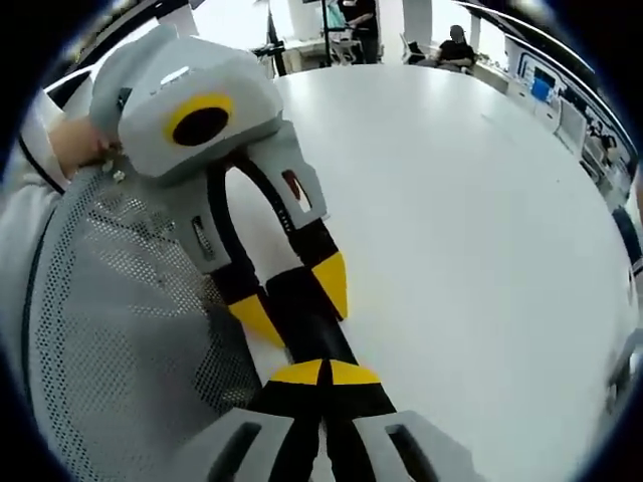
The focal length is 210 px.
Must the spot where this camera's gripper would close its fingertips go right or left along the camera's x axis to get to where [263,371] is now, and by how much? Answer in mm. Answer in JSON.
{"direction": "left", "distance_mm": 54}

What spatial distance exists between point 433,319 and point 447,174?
0.18 meters

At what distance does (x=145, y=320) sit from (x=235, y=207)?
0.502ft

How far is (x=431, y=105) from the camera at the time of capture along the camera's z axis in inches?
12.05

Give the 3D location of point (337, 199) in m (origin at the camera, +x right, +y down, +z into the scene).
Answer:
(0.015, -0.058, 0.204)

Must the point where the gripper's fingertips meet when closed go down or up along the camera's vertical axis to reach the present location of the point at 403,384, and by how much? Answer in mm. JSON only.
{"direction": "down", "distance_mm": 35}

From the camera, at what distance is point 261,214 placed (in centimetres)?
20.5

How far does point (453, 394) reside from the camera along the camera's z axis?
0.373ft

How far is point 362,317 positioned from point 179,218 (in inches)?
5.51

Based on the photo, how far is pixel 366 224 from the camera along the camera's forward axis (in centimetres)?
18.7

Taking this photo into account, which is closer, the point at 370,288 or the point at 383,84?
the point at 370,288

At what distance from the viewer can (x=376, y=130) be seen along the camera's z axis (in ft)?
0.86

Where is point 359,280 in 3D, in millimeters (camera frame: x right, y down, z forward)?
(29, 18, 165)

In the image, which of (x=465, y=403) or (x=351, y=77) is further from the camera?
(x=351, y=77)

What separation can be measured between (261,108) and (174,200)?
0.07 metres

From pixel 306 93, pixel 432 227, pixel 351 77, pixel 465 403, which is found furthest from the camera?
pixel 351 77

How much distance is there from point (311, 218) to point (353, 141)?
0.625 feet

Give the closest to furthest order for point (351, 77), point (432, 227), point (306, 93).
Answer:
point (432, 227) → point (306, 93) → point (351, 77)

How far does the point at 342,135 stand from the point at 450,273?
0.23m

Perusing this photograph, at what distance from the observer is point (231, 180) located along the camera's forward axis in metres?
0.24

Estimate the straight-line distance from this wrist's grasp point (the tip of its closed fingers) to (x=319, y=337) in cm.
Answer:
1.5

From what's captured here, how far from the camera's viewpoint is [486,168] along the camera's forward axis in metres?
0.21

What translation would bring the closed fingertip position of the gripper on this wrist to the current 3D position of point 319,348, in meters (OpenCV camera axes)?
(-0.013, 0.005, 0.004)

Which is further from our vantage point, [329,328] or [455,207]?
[455,207]

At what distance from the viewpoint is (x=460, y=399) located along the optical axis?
0.11 m

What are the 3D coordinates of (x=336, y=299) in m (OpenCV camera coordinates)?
(0.009, 0.028, 0.140)

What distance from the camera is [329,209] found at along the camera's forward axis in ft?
0.65
